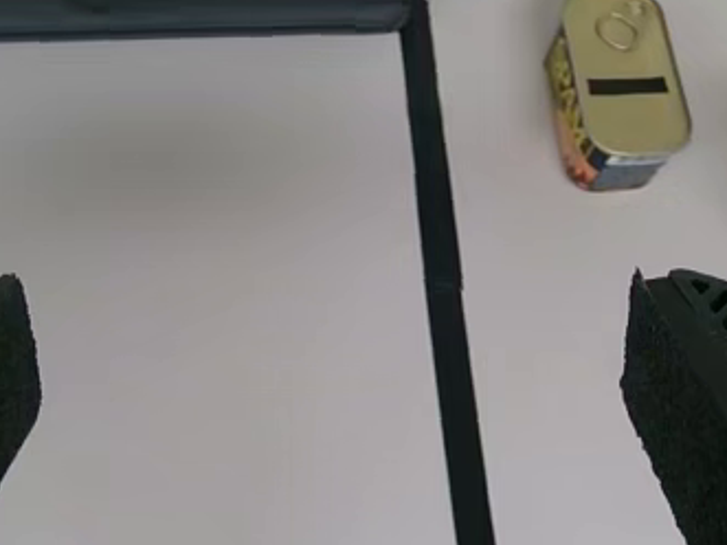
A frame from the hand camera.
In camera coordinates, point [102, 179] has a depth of 44.7 centimetres.
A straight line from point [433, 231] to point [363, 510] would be 14.3 centimetres long.
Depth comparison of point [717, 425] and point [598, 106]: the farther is point [598, 106].
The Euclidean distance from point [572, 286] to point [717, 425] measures 36.0 centimetres.
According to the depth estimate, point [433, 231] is 44.6 centimetres from the camera.
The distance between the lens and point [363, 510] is 39.6 centimetres.
